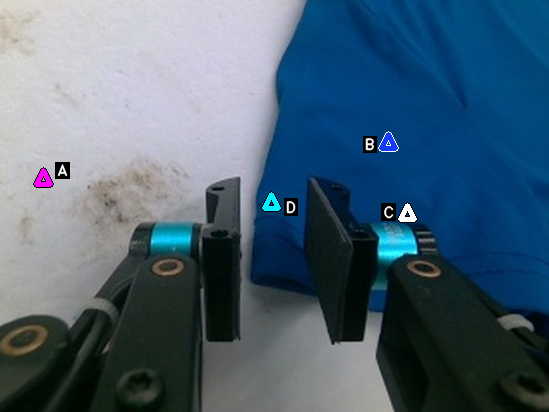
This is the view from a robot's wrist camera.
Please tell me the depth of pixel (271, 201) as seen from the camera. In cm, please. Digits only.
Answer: 11.6
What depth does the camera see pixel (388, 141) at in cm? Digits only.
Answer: 15.4
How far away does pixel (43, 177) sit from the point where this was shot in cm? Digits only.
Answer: 10.2
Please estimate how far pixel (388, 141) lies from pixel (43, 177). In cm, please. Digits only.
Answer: 12.5
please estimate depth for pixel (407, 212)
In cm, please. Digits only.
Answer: 13.3
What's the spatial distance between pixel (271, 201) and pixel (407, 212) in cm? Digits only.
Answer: 5.0
